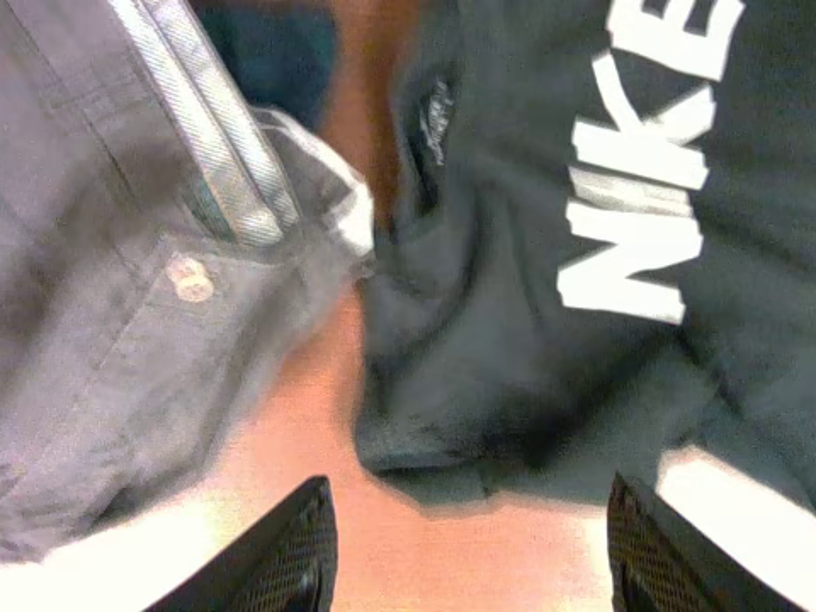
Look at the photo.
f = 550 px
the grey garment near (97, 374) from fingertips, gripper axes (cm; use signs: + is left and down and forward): +16.6, +6.1, +13.2
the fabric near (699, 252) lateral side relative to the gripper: right
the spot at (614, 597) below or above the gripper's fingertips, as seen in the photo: below
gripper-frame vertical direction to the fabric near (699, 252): down
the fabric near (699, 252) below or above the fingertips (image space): above
